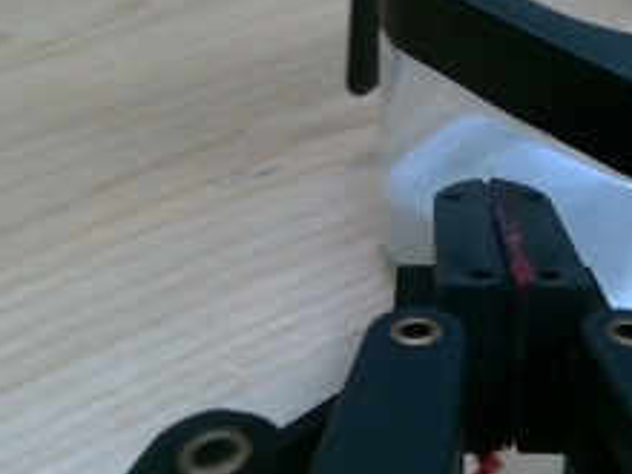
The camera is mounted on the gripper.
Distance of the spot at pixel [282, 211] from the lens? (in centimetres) 17.4 centimetres
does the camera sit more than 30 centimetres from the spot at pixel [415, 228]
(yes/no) No
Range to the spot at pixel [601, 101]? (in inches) 3.0 inches
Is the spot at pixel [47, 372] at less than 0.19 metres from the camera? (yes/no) Yes
